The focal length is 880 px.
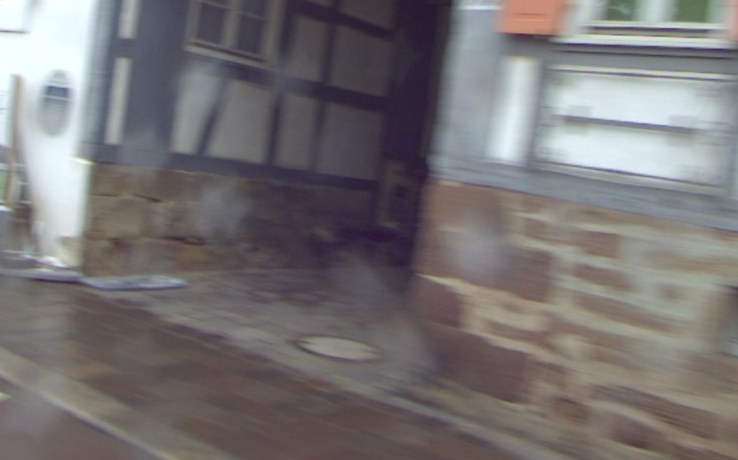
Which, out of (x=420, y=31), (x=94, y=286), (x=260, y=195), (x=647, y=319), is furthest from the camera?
(x=420, y=31)

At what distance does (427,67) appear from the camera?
1077cm

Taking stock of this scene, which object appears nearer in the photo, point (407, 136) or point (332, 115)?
point (332, 115)

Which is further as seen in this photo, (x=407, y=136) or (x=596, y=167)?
(x=407, y=136)

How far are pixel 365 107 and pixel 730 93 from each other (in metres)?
6.03

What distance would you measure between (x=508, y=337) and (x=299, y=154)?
15.5ft

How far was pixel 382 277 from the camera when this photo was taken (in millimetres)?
9973

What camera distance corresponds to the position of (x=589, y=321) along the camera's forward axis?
5024mm

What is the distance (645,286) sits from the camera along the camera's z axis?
486 cm

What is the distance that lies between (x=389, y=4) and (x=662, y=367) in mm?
6544

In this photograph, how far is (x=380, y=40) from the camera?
1035 centimetres

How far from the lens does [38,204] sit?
8.09 m

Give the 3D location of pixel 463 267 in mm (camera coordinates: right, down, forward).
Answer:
(556, 214, 5459)

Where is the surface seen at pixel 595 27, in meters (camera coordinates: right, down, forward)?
(1.27, -1.11, 5.14)

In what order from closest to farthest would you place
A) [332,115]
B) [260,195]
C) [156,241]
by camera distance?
[156,241]
[260,195]
[332,115]

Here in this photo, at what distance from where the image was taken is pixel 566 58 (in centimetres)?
516

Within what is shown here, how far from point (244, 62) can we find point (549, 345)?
16.3 feet

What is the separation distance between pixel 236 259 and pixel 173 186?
3.52 ft

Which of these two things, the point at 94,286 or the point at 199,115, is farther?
the point at 199,115

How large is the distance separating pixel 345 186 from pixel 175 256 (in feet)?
8.17

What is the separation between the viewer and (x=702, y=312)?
471 cm

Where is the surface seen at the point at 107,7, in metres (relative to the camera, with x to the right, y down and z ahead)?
(-2.37, -1.93, 7.61)

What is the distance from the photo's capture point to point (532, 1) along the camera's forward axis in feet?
17.0
